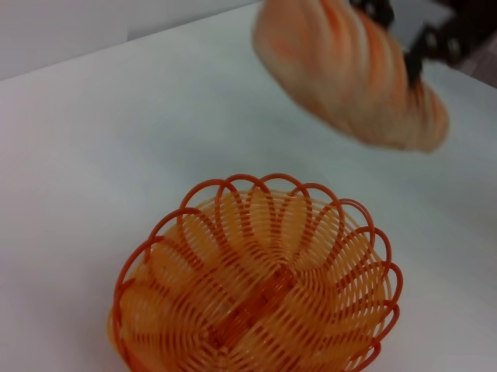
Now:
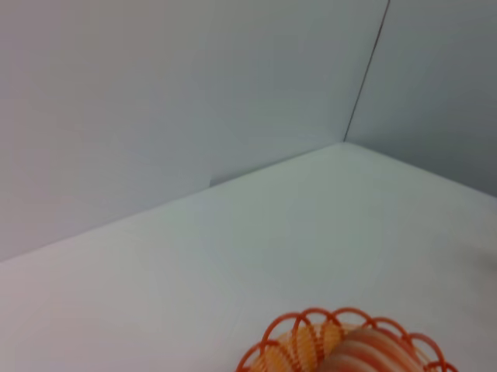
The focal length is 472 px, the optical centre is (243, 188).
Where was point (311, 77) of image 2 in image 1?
out of view
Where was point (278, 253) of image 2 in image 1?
[205, 117]
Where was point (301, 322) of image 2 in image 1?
[226, 188]
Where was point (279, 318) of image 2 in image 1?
[200, 185]
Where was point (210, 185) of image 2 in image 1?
[127, 39]
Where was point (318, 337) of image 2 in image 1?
[244, 204]
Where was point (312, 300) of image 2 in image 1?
[240, 167]
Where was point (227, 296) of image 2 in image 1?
[146, 163]
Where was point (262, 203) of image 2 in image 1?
[189, 62]
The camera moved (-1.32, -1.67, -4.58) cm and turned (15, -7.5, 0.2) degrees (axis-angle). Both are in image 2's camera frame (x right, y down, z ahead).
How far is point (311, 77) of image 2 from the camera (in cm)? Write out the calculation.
Match in image 1: out of view, so can't triangulate
Depth ≈ 66.7 cm
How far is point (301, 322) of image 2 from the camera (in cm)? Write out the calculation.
Match in image 1: (226, 188)
Lens distortion: small
With the camera's turn undone = (226, 188) rotated by (-15, 7.5, -0.2) degrees = (289, 315)
Parallax in x = 289 − 301 = -12 px
Pixels from centre = 289 − 243 = 46 px
Depth = (focal length × move right − pixels from centre × move ahead) ÷ parallax = (472 × (-1.32) − 46 × (-4.58)) ÷ (-12) = (-623.04 − (-210.68)) ÷ (-12) = -412.36 ÷ (-12) = 34.4 cm
